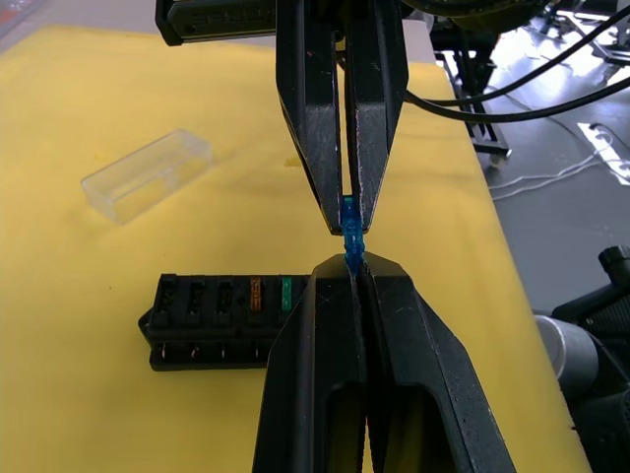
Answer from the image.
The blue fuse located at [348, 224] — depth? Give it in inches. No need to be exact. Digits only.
3

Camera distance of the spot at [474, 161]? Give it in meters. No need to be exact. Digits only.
0.36

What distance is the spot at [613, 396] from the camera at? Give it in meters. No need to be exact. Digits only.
0.29

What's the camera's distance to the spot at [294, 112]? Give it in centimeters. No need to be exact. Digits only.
9

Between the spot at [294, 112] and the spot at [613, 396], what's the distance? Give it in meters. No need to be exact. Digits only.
0.34

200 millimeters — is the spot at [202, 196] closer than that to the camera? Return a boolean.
false

